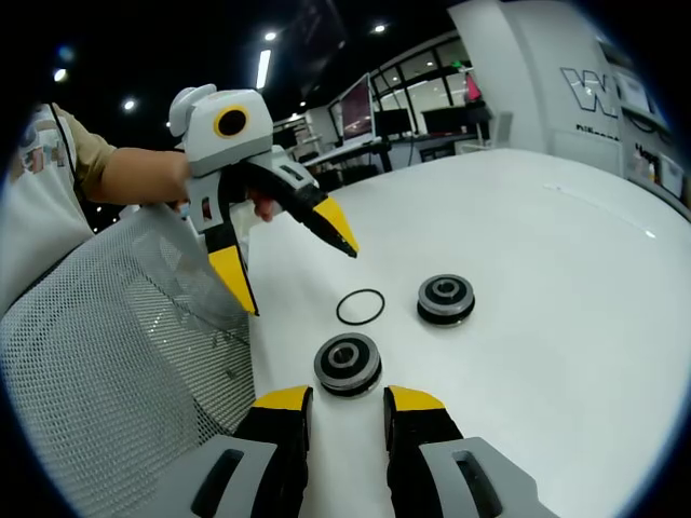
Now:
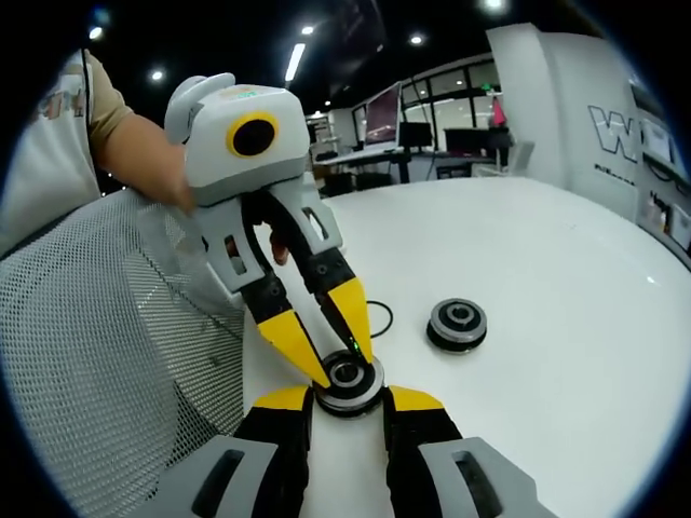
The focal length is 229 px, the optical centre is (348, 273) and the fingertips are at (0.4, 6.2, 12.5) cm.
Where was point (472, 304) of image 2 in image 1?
[457, 278]
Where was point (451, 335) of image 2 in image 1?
[439, 309]
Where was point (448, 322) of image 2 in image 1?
[435, 297]
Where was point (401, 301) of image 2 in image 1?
[390, 284]
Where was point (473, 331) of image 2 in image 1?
[460, 302]
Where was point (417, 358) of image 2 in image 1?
[409, 336]
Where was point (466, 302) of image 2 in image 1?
[451, 277]
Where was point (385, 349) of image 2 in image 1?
[379, 331]
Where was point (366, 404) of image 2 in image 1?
[364, 381]
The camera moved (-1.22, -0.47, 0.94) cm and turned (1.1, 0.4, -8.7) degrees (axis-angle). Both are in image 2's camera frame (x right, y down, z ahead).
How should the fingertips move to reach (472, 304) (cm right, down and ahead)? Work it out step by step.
In image 1: (457, 278)
Lens distortion: too large to triangulate
Estimated depth ≈ 15.2 cm
Right of the camera ≈ 9.2 cm
Down from the camera ≈ 2.3 cm
From the fingertips = (right, down, depth) - fingertips = (9.2, 2.3, 15.2) - (0.4, 6.2, 12.5) = (8.8, -3.9, 2.7) cm
Is that point where the fingertips would close? no
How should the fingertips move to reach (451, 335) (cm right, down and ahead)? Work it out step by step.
In image 1: (439, 309)
Lens distortion: too large to triangulate
Estimated depth ≈ 13.4 cm
Right of the camera ≈ 6.7 cm
Down from the camera ≈ 4.0 cm
From the fingertips = (right, down, depth) - fingertips = (6.7, 4.0, 13.4) - (0.4, 6.2, 12.5) = (6.3, -2.2, 0.9) cm
Is that point where the fingertips would close? no
